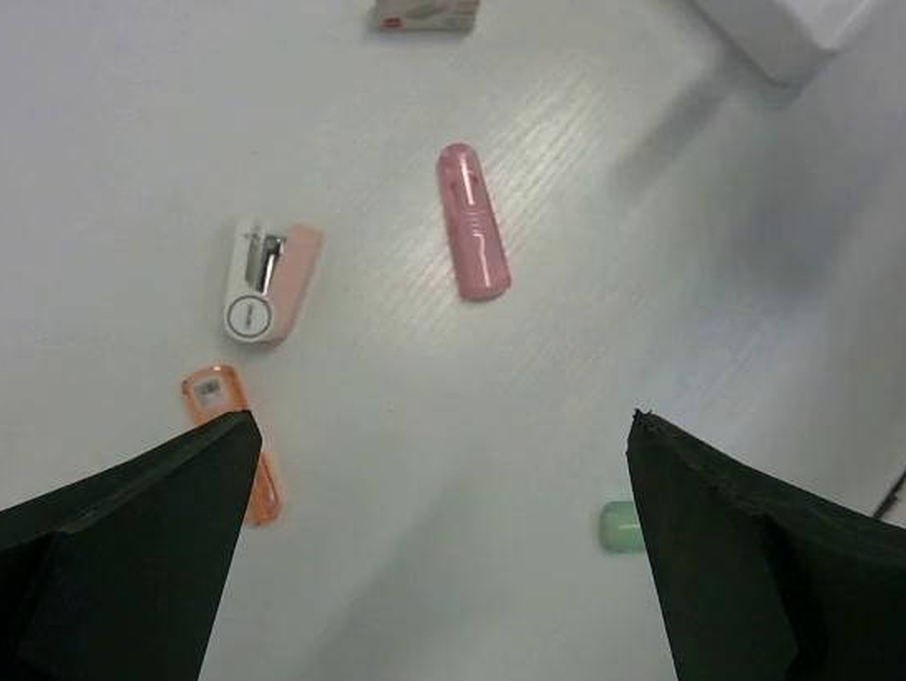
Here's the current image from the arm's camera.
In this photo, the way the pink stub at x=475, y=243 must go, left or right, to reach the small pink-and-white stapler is left.
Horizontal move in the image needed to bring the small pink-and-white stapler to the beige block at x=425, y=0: right.
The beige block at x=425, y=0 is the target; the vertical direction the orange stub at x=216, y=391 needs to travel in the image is up.
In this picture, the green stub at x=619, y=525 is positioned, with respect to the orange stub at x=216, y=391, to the right.
